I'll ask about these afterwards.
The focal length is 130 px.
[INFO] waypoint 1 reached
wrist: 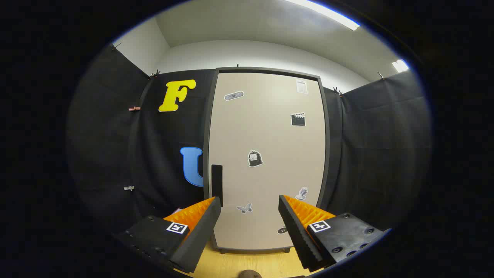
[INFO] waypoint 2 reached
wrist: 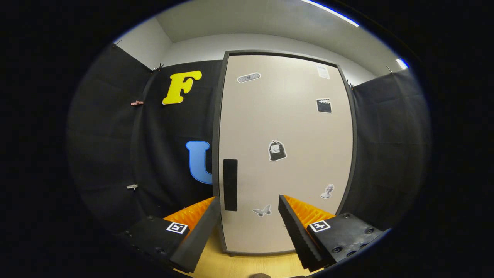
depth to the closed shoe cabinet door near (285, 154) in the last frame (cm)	27.2
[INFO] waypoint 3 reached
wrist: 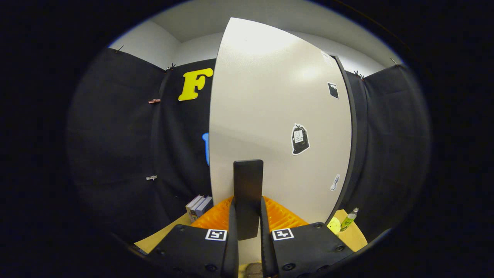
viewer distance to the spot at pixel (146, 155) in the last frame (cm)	70.6
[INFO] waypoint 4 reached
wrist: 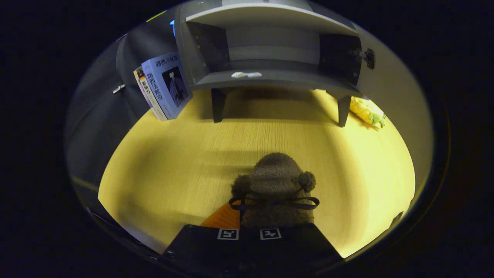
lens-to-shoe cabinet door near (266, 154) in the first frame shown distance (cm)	33.9
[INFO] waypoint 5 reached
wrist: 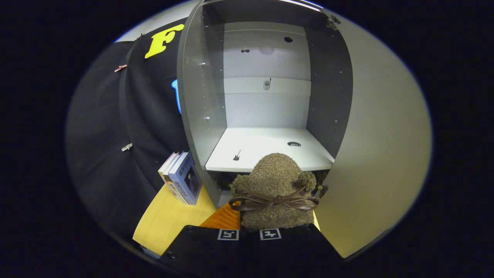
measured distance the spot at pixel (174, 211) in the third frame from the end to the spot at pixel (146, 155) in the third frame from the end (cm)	57.9
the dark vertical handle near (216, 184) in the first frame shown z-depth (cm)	33.8
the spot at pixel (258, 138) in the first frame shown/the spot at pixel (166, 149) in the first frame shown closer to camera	spot at pixel (258, 138) in the first frame shown
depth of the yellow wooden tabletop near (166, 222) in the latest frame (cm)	34.9
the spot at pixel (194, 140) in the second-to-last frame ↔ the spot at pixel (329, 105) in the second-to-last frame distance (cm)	38.1
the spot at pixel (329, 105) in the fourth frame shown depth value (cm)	30.4
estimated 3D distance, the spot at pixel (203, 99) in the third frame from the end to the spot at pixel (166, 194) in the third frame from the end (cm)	89.4
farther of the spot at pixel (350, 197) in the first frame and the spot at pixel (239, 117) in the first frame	spot at pixel (350, 197) in the first frame
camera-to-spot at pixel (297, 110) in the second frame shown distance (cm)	27.1
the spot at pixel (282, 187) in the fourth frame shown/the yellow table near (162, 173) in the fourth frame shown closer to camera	spot at pixel (282, 187) in the fourth frame shown
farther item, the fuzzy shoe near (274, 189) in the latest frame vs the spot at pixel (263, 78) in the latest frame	spot at pixel (263, 78) in the latest frame
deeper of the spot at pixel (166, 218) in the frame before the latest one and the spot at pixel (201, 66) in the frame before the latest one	spot at pixel (201, 66) in the frame before the latest one
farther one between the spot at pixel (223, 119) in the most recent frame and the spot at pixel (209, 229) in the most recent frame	spot at pixel (223, 119) in the most recent frame
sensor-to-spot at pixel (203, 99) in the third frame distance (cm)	80.7
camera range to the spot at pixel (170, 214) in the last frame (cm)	40.0
